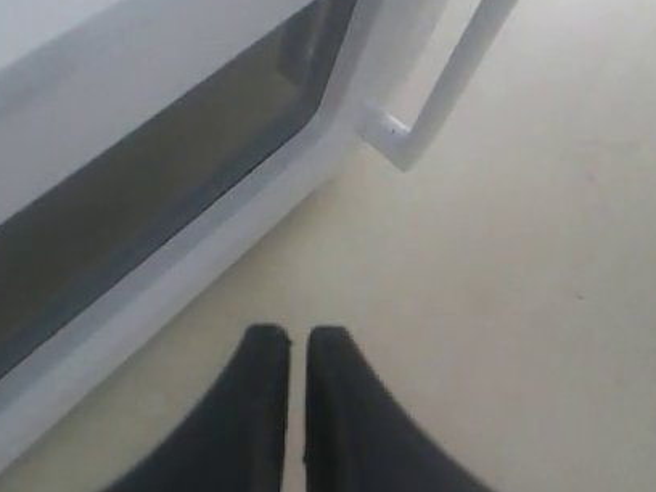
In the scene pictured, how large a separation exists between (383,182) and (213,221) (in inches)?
6.24

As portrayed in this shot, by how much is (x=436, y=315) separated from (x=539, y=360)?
58 mm

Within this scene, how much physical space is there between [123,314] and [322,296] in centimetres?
13.7

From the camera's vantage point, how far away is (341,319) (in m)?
0.408

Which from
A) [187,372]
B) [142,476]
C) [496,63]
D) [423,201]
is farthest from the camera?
[496,63]

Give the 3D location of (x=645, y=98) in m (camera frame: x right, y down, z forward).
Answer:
(0.210, -0.098, 0.527)

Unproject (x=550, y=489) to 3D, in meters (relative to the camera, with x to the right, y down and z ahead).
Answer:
(0.106, 0.116, 0.391)

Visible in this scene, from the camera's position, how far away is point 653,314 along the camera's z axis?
17.72 inches

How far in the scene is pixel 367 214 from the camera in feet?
1.450

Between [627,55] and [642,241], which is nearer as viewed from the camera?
[642,241]

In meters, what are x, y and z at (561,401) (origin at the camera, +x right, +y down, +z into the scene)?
(0.119, 0.079, 0.414)

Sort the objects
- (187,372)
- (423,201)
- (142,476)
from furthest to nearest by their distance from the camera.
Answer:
(423,201)
(187,372)
(142,476)

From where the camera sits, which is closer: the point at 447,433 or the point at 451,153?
the point at 447,433

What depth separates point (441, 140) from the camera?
0.476 metres

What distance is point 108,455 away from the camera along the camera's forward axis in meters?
0.357

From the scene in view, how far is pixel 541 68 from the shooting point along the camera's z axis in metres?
0.521

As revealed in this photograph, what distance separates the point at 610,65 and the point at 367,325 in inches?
10.49

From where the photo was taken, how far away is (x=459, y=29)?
523 millimetres

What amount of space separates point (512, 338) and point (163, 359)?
181 millimetres

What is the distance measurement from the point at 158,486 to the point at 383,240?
36.7cm

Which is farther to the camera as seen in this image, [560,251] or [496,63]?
[496,63]

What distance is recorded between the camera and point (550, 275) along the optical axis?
44.7cm

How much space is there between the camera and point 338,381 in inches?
3.85
